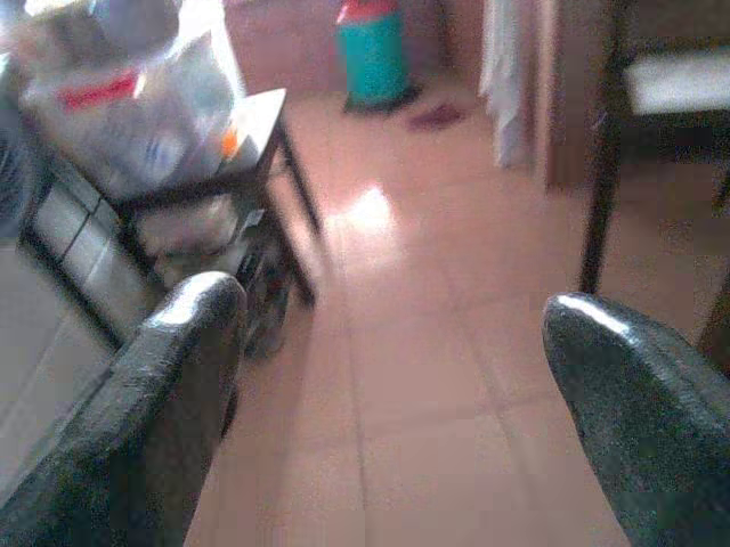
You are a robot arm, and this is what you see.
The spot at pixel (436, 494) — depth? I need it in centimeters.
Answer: 86.3 centimeters from the camera.
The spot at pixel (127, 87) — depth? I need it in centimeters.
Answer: 85.6 centimeters from the camera.
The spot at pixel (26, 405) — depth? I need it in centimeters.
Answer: 85.5 centimeters from the camera.
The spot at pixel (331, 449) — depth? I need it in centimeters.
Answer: 96.9 centimeters from the camera.
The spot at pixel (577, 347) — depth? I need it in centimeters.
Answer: 8.9 centimeters from the camera.
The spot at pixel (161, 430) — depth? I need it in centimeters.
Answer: 6.2 centimeters from the camera.
